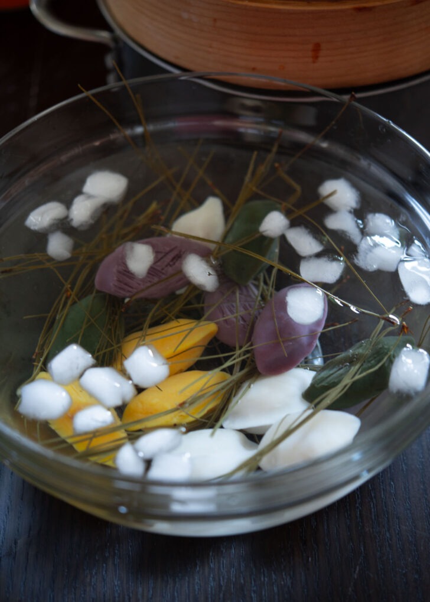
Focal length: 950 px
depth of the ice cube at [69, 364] 52.9 cm
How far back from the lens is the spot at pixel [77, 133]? 62.5 cm
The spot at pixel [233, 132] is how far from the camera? 64.5 cm
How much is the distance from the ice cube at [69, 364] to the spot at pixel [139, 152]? 18.2 cm
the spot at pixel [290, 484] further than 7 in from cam yes
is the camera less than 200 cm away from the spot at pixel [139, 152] yes
